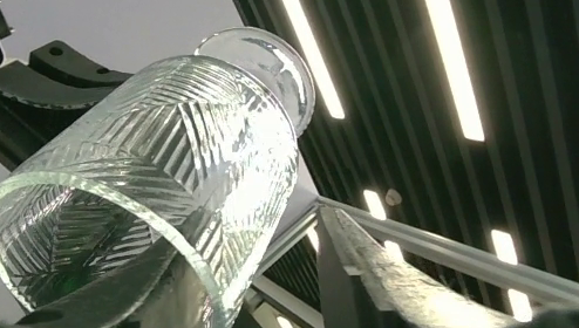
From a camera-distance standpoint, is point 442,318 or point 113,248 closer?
point 442,318

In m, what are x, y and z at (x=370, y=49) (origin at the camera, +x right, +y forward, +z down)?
(0.400, 2.484, -0.563)

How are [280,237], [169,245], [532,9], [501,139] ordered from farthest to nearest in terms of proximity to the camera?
1. [501,139]
2. [532,9]
3. [280,237]
4. [169,245]

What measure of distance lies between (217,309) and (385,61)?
244.6cm

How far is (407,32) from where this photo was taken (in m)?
2.236

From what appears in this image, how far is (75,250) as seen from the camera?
0.137 m

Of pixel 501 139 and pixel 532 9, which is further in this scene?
pixel 501 139

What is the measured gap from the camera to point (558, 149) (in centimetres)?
196.2

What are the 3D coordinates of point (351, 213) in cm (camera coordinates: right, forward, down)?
(11.9, 98.7, 9.6)

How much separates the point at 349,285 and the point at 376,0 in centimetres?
235.0

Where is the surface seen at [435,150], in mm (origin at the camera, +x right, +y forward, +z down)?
(729, 2542, -69)

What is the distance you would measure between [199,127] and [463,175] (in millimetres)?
2554

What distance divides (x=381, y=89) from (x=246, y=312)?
1737mm

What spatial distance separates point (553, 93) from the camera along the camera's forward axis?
1834mm

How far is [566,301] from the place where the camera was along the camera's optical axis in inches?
25.50

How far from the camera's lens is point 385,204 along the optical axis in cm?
320.4

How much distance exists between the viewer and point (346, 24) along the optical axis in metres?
2.513

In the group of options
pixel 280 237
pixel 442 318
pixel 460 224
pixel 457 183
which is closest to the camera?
pixel 442 318

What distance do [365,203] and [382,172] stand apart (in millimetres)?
399

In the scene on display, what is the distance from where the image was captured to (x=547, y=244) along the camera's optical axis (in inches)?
92.01

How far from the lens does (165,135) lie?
0.117 meters

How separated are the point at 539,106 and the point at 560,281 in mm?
1466

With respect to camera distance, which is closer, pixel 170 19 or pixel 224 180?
pixel 224 180
